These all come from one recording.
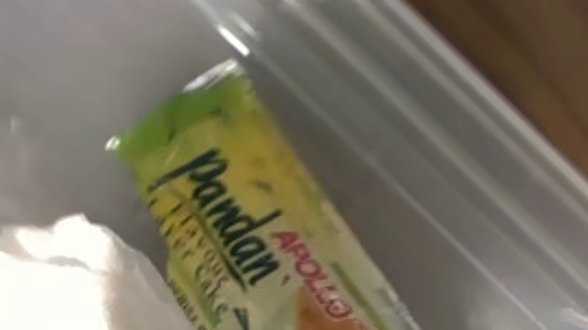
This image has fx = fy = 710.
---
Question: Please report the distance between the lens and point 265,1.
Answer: The depth is 224 mm.

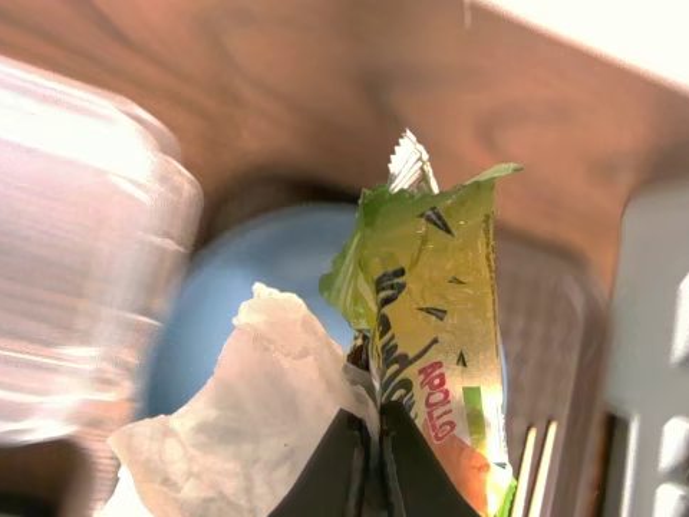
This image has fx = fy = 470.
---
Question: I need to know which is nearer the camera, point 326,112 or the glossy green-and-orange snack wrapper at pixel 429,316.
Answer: It's the glossy green-and-orange snack wrapper at pixel 429,316.

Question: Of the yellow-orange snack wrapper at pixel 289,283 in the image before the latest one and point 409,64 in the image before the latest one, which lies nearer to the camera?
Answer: The yellow-orange snack wrapper at pixel 289,283 in the image before the latest one, I think.

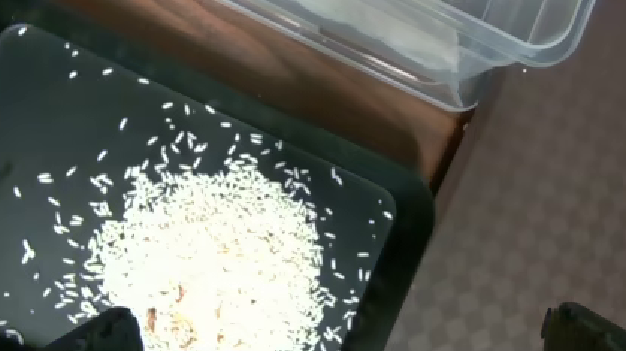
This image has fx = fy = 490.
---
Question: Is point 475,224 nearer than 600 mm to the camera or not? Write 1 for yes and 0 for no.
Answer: 1

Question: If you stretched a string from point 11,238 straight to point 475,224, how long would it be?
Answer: Estimated: 268 mm.

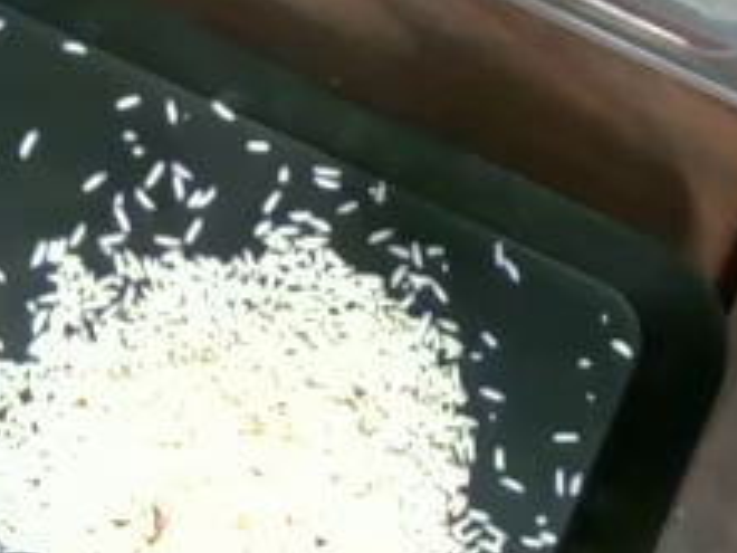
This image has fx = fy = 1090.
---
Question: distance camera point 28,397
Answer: It's roughly 285 mm from the lens.

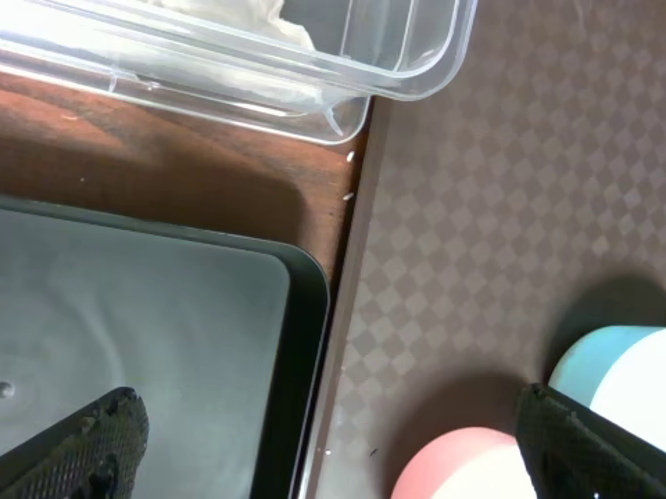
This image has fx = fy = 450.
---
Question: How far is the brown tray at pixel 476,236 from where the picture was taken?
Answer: Roughly 268 mm.

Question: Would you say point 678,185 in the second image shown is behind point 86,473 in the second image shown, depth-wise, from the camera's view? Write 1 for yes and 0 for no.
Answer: 1

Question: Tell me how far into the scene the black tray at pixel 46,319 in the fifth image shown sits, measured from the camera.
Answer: That's 207 mm.

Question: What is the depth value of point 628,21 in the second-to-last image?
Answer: About 293 mm from the camera.

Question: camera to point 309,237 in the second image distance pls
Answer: I'd say 266 mm.

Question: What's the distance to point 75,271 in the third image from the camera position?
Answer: Depth: 273 mm.

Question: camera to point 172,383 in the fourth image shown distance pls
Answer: Depth: 287 mm.

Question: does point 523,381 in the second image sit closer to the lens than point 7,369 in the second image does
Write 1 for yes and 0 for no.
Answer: 0

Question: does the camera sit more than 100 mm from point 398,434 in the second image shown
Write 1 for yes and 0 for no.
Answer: 0

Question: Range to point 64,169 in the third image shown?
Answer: It's roughly 276 mm from the lens.

